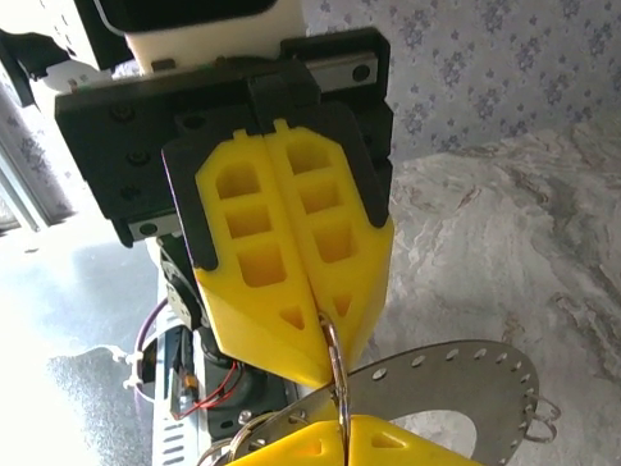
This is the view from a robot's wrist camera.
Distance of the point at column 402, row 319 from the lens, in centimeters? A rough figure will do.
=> 49 cm.
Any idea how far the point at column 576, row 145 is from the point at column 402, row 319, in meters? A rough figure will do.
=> 0.40 m.
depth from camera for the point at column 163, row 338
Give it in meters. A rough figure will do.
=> 0.52 m.
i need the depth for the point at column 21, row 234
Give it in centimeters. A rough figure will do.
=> 70 cm.
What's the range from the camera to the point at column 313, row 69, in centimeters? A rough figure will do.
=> 16 cm.
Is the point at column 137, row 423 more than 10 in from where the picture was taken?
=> Yes.
